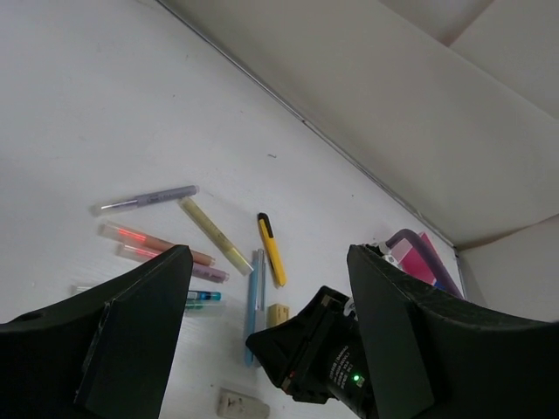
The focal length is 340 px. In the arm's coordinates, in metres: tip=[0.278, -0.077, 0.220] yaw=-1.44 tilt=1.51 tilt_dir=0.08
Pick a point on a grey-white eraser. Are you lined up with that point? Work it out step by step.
Grey-white eraser: at (236, 405)
Spot straight below the gripper: (108, 345)
Offset right in the image ≈ 0.127 m
Offset up in the image ≈ -0.037 m
Image right, in the arm's axes = (cos(yaw), sin(yaw)) = (cos(-1.44), sin(-1.44)) = (0.130, -0.991)
Image up, in the arm's axes = (-sin(yaw), cos(yaw)) = (0.991, 0.130)
Move = offset right × image right + offset up × image up = 0.127 × (0.130, -0.991) + (-0.037) × (0.991, 0.130) = (-0.020, -0.131) m
New position = tip + move = (0.278, -0.077) + (-0.020, -0.131) = (0.258, -0.208) m
Distance to move = √((-0.020)² + (-0.131)²) = 0.133 m
Lined up (within 0.02 m)? 0.133 ≥ 0.02, so no
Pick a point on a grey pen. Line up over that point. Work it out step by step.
Grey pen: at (131, 202)
Spot straight below the gripper: (108, 345)
Offset right in the image ≈ -0.016 m (as if seen from straight overhead; perspective puts the point's pixel right of the landing spot)
Offset up in the image ≈ 0.135 m
Image right, in the arm's axes = (cos(yaw), sin(yaw)) = (cos(-1.44), sin(-1.44)) = (0.130, -0.991)
Image up, in the arm's axes = (-sin(yaw), cos(yaw)) = (0.991, 0.130)
Move = offset right × image right + offset up × image up = -0.016 × (0.130, -0.991) + 0.135 × (0.991, 0.130) = (0.132, 0.033) m
New position = tip + move = (0.278, -0.077) + (0.132, 0.033) = (0.410, -0.044) m
Distance to move = √(0.132² + 0.033²) = 0.136 m
Lined up before moving (within 0.02 m)? 0.136 ≥ 0.02, so no
